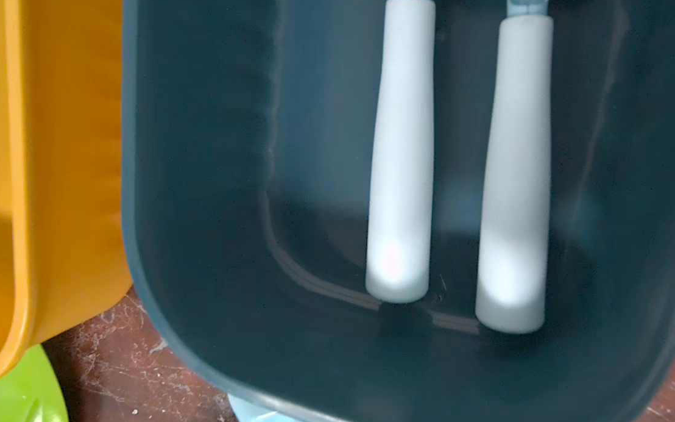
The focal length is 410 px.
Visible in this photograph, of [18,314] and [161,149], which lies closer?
[161,149]

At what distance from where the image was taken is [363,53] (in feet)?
0.570

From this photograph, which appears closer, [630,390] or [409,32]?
[630,390]

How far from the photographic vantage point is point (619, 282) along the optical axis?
11.1 cm

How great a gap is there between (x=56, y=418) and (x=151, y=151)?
21.0 centimetres

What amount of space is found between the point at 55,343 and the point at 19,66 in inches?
6.86

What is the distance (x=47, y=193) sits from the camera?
0.177 m

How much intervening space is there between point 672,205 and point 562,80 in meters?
0.070

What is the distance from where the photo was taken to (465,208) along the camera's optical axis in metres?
0.162

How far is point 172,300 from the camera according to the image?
15.2 centimetres

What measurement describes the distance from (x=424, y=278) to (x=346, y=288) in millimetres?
43

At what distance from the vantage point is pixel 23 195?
171 millimetres

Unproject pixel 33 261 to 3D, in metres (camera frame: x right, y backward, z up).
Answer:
(-0.110, -0.177, -0.018)

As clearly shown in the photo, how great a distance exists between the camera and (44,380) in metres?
0.270

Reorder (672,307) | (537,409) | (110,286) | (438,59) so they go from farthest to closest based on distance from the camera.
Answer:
(110,286) → (438,59) → (537,409) → (672,307)

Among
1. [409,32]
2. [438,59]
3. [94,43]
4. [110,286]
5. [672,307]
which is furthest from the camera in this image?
[110,286]

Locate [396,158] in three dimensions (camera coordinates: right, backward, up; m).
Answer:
(0.022, -0.147, 0.017)

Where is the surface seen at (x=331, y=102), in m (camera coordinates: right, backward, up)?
(-0.001, -0.182, 0.043)

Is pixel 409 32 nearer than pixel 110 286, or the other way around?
pixel 409 32

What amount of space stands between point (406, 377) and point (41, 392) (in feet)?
0.781

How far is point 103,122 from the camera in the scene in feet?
0.646

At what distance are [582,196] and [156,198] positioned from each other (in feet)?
0.502

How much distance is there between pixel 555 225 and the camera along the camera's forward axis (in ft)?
0.487
